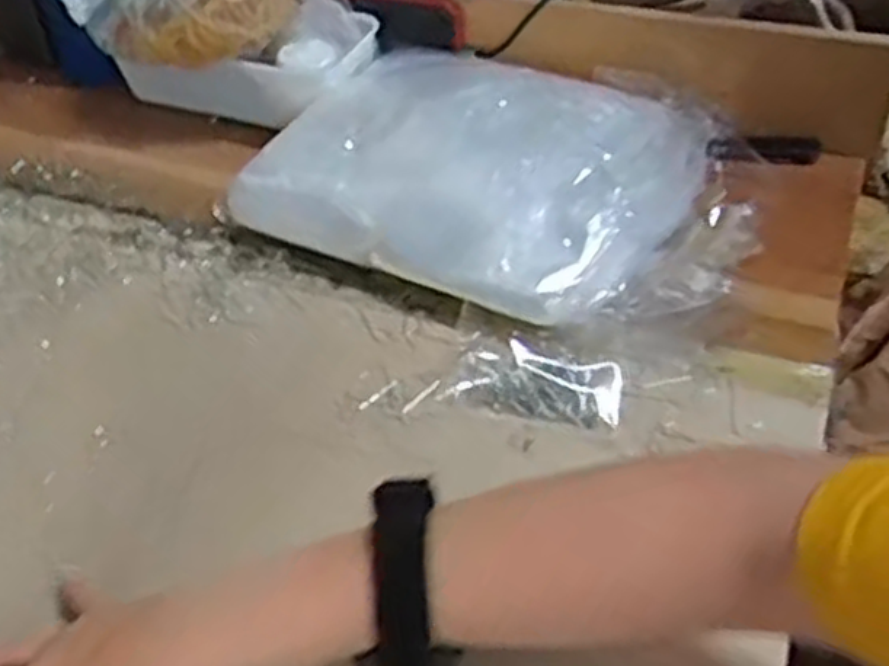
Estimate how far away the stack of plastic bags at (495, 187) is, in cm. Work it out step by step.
Opposite edges: (302, 112), (673, 234)
True size ≈ 25.9 cm
Size in pixels = √((673 − 302)² + (234 − 112)²) = 391 px
Focal length ≈ 1040 px
Distance = focal length × true size / size in pixels = 1040 × 25.9 / 391 = 68.9 cm
